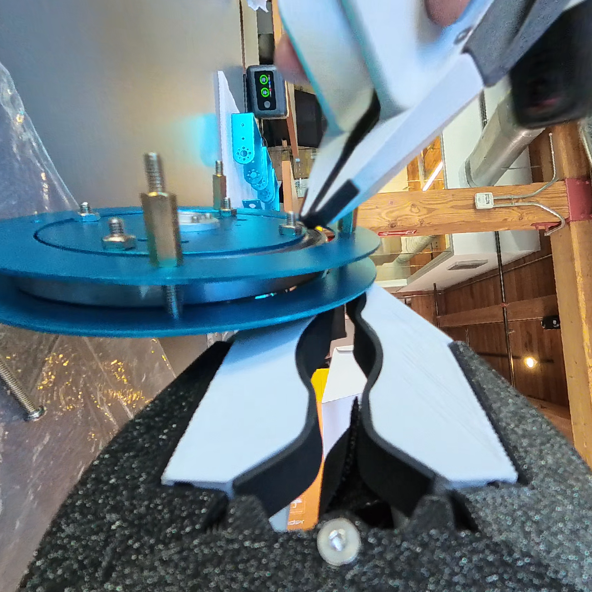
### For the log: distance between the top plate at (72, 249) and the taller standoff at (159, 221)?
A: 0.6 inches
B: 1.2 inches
B: 1.2 inches

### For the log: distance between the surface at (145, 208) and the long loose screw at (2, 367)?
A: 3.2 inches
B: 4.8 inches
A: 3.2 inches

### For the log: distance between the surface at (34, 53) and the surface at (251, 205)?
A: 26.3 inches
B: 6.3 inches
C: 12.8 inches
C: 12.8 inches

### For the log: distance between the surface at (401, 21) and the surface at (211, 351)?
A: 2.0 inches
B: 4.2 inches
B: 4.2 inches

